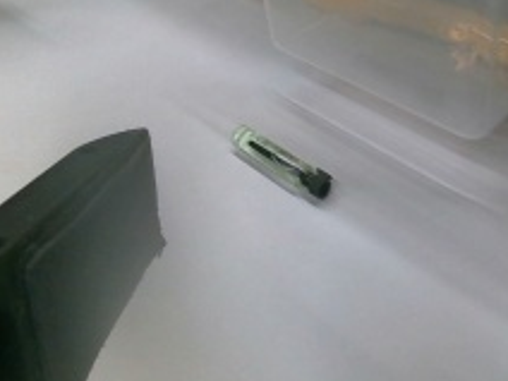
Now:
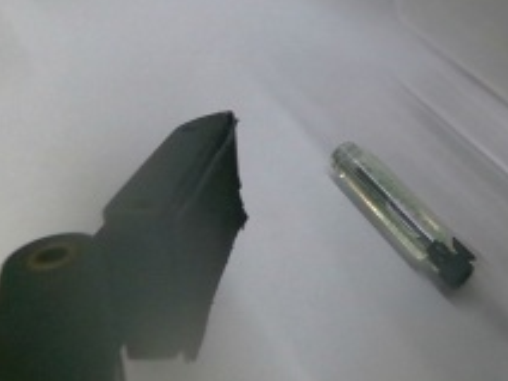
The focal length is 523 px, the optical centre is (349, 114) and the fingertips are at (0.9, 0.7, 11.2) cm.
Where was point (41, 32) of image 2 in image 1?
out of view
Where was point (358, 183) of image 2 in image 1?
[252, 150]
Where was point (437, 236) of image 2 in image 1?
[307, 168]
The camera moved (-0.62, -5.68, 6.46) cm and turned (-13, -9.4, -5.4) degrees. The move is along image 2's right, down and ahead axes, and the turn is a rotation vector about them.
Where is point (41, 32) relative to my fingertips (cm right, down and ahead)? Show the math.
Same point in image 1: out of view, so can't triangulate
Depth by eye: about 22.5 cm
Right of the camera = (x - centre x) * depth / focal length = (41 - 349) * 22.5 / 523 = -13.3 cm
Down from the camera = (y - centre y) * depth / focal length = (32 - 114) * 22.5 / 523 = -3.5 cm
Offset = (right, down, depth) - fingertips = (-13.3, -3.5, 22.5) - (0.9, 0.7, 11.2) = (-14.2, -4.2, 11.3) cm
Between the fingers? no
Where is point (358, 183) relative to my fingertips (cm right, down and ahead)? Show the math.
Same point in image 1: (252, 150)
Lens distortion: small
Without the rotation = (252, 150) rotated by (13, 9.4, 5.4) degrees = (341, 26)
Disparity in y = 26 - 183 = -157 px
Pixels from centre = 26 - 114 = -88 px
Depth = (focal length * move down - pixels from centre * move ahead) / disparity = (523 * (-5.68) - (-88) * 6.46) / (-157) = (-2970.64 - (-568.48)) / (-157) = -2402.16 / (-157) = 15.3 cm
Right of the camera = (x - centre x) * depth / focal length = (358 - 349) * 15.3 / 523 = 0.3 cm
Down from the camera = (y - centre y) * depth / focal length = (183 - 114) * 15.3 / 523 = 2.0 cm
Offset = (right, down, depth) - fingertips = (0.3, 2.0, 15.3) - (0.9, 0.7, 11.2) = (-0.6, 1.3, 4.1) cm
Between the fingers? no
